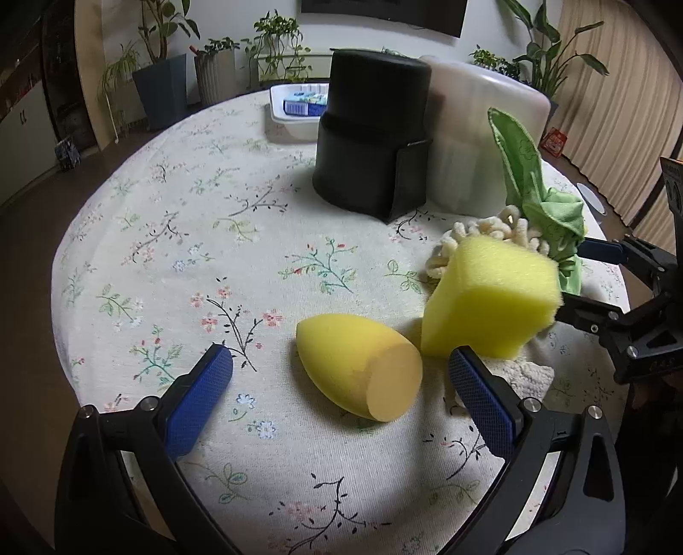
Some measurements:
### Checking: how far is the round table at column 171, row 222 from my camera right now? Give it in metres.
Roughly 0.173m

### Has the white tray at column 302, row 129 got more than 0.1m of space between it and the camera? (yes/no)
Yes

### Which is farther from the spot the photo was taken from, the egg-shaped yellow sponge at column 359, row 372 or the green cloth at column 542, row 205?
The green cloth

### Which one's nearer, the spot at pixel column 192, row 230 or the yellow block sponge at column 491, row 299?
The yellow block sponge at column 491, row 299

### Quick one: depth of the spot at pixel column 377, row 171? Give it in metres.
Roughly 0.166m

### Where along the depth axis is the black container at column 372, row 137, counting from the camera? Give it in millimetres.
Roughly 151mm

